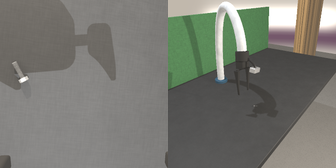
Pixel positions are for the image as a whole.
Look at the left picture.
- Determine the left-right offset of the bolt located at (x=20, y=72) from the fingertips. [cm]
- Left by 6.4 cm.
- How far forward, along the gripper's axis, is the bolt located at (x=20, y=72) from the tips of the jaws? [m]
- 0.092 m.
